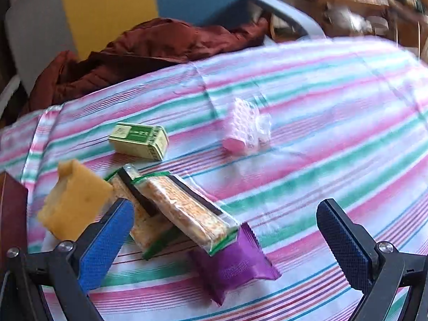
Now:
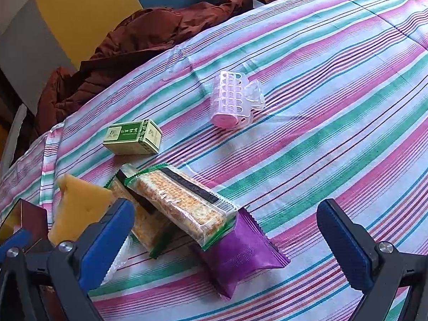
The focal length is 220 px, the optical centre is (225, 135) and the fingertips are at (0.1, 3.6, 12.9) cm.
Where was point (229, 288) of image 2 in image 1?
[223, 295]
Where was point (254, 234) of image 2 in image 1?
[252, 248]
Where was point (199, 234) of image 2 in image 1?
[207, 240]
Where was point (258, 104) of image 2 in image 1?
[265, 136]
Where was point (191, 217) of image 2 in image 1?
[199, 224]
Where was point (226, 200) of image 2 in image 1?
[229, 215]
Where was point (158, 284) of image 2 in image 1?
[147, 285]
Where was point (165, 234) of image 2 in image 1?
[162, 238]
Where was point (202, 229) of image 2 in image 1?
[210, 236]
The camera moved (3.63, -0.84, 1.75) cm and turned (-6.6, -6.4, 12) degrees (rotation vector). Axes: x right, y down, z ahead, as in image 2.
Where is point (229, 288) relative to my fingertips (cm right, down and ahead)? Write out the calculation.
In image 1: (223, 295)
Lens distortion: too large to triangulate
Depth by eye ~ 13.7 cm
Right of the camera ~ 0.4 cm
Down from the camera ~ 11.6 cm
From the fingertips = (right, down, depth) - fingertips = (0.4, 11.6, 13.7) - (0.1, 3.6, 12.9) = (0.3, 8.0, 0.8) cm
Would closing now pinch that exact spot? no
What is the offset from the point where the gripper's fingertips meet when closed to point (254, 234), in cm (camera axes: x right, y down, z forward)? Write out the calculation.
In image 1: (252, 248)
Lens distortion: too large to triangulate
Depth by eye ~ 14.7 cm
Right of the camera ~ 2.1 cm
Down from the camera ~ 7.2 cm
From the fingertips = (right, down, depth) - fingertips = (2.1, 7.2, 14.7) - (0.1, 3.6, 12.9) = (2.0, 3.6, 1.8) cm
Would closing now pinch that exact spot? no
